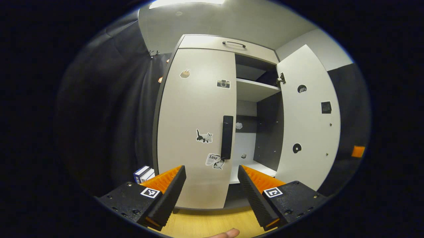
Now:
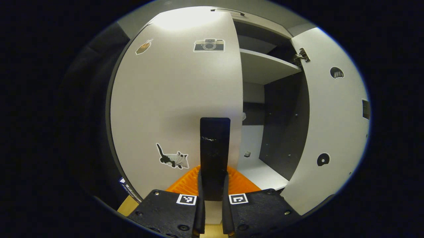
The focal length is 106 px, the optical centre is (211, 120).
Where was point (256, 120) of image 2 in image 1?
[250, 129]
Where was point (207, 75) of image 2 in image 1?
[223, 99]
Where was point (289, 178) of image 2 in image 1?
[276, 169]
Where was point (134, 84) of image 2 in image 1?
[187, 99]
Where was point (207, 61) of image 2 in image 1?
[223, 92]
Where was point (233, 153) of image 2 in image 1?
[234, 134]
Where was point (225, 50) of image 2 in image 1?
[231, 86]
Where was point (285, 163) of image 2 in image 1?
[272, 159]
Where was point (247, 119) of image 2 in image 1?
[243, 128]
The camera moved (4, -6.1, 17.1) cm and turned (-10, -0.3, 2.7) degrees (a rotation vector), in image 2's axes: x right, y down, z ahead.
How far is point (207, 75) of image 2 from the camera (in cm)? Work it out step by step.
Match in image 1: (223, 99)
Lens distortion: too large to triangulate
Estimated depth ~ 13.0 cm
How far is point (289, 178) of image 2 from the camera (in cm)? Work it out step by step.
Match in image 1: (276, 169)
Lens distortion: too large to triangulate
Estimated depth ~ 24.4 cm
